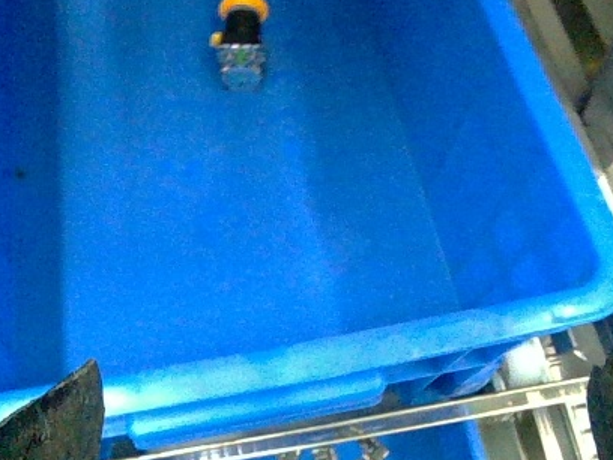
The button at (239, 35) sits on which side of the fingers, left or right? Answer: Left.
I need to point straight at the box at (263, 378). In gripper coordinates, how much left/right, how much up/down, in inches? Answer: Left: 0.8 in, down: 3.4 in.
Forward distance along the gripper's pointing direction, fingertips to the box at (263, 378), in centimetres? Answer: Approx. 9.9 cm.
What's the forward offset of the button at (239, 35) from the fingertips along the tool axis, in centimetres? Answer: Approx. 43.0 cm.
